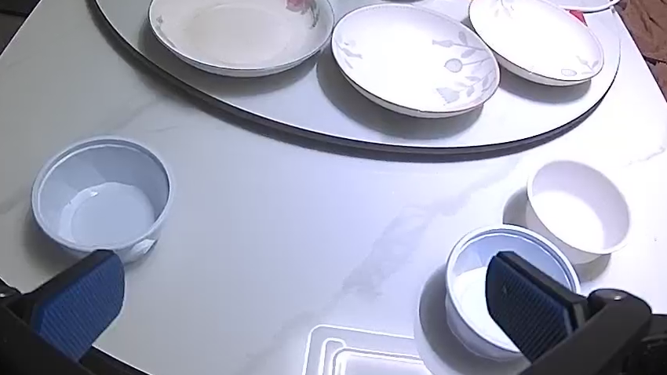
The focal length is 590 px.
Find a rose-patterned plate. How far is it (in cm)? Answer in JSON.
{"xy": [230, 19], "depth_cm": 66.9}
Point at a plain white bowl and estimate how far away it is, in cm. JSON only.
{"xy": [103, 192], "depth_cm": 51.1}
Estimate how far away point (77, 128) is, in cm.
56.1
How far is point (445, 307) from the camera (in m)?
0.467
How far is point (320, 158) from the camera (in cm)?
57.0
